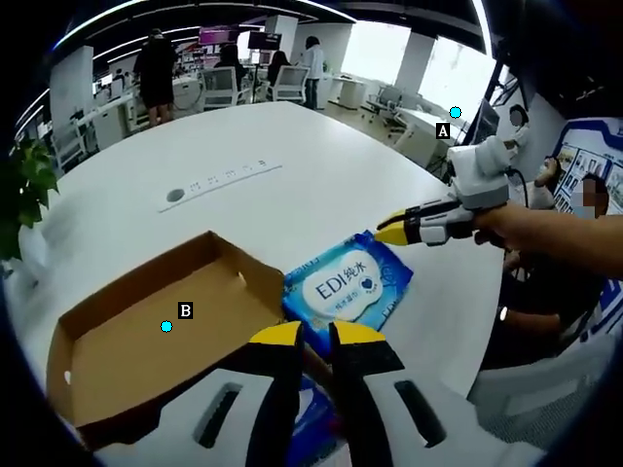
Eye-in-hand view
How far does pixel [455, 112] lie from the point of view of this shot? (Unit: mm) ~3094 mm
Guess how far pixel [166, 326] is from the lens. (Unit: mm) ~145 mm
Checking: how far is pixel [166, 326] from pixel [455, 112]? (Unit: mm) ~4985 mm
